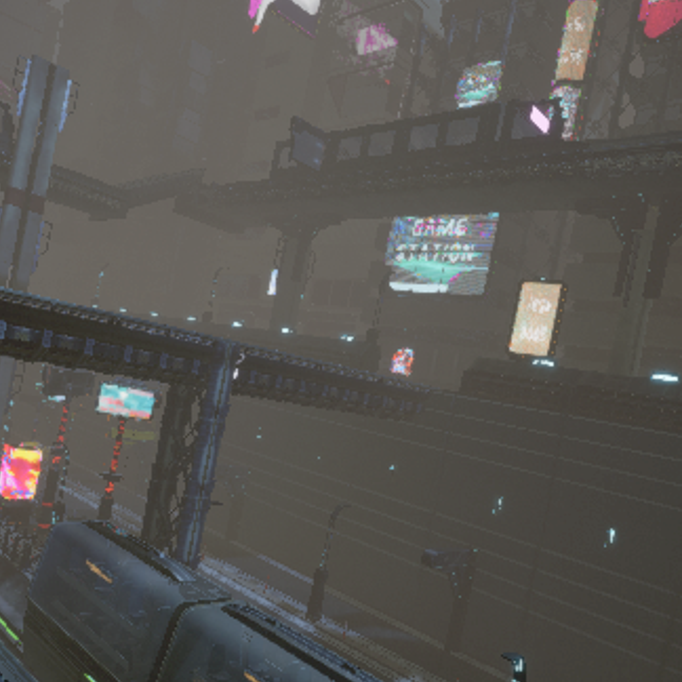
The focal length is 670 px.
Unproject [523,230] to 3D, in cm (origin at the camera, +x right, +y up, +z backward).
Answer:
(1301, 758, -4791)

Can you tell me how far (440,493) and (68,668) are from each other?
18819 millimetres

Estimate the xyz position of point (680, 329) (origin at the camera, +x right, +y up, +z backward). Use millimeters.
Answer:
(18966, 506, -36713)

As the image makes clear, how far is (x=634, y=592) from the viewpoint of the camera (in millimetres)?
25520

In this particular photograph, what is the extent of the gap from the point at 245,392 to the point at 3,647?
13.4 m

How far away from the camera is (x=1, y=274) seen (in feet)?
139

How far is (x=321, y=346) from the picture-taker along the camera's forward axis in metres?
42.2

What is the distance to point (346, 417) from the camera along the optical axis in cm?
3852

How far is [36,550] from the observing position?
106ft

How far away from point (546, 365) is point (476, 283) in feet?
52.7

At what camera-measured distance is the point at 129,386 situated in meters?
32.0

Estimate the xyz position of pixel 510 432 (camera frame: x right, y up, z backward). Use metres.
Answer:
(8.00, -4.40, -30.90)

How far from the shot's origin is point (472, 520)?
3158 cm

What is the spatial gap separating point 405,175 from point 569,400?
17.2 meters

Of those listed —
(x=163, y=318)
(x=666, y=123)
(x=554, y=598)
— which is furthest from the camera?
(x=163, y=318)

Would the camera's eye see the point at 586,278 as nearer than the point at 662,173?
No

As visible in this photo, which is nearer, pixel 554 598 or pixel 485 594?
pixel 554 598

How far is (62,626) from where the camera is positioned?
825 inches

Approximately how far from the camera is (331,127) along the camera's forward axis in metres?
68.5

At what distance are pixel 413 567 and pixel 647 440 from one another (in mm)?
13301

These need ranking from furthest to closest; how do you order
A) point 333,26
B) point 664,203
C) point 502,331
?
point 333,26
point 502,331
point 664,203

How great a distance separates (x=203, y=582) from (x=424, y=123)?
28007 millimetres

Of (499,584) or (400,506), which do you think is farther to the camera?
(400,506)
